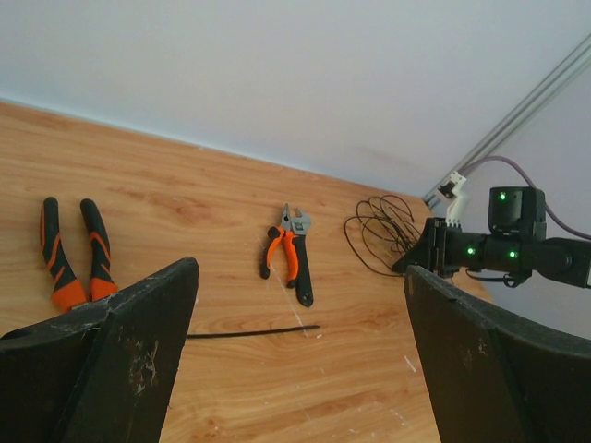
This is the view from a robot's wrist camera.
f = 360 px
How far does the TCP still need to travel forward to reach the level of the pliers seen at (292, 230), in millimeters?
283 millimeters
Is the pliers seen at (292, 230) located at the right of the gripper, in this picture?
no
